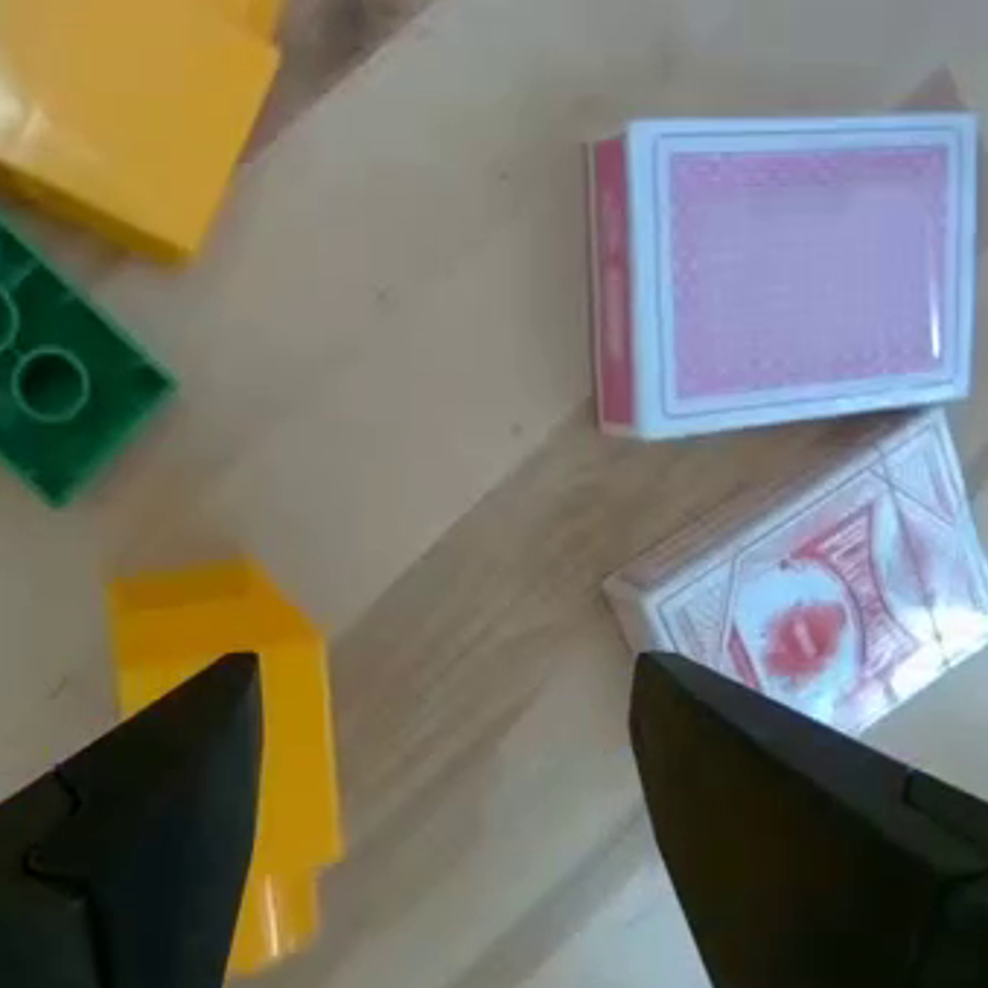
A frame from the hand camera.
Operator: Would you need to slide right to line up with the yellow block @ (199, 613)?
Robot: No.
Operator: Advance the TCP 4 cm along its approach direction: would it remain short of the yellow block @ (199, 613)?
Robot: Yes.
